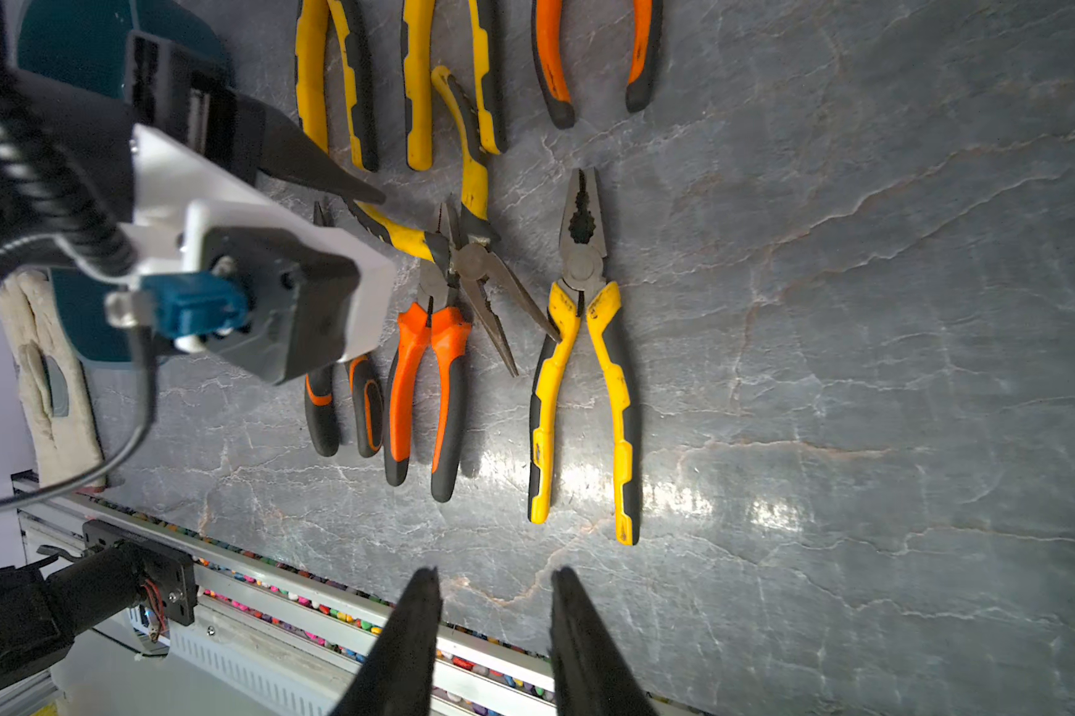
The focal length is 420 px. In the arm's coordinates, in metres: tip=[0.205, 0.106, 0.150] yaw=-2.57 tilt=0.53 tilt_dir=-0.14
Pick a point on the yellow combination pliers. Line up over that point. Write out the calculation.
Yellow combination pliers: pixel (619, 386)
Where the gripper would land: (598, 427)
Gap right in the image ≈ 0.011 m
Gap up in the image ≈ 0.025 m
Image right, in the arm's axes = (cos(yaw), sin(yaw)) = (cos(-2.57), sin(-2.57)) = (-0.841, -0.541)
Image up, in the arm's axes = (-sin(yaw), cos(yaw)) = (0.541, -0.841)
Move = gap right × image right + gap up × image up = 0.011 × (-0.841, -0.541) + 0.025 × (0.541, -0.841) = (0.004, -0.027) m
Goal = tip + move = (0.205, 0.106) + (0.004, -0.027) = (0.209, 0.079) m
Length of the move = √(0.004² + (-0.027)²) = 0.027 m
Already lined up (within 0.02 m)? 0.027 ≥ 0.02, so no
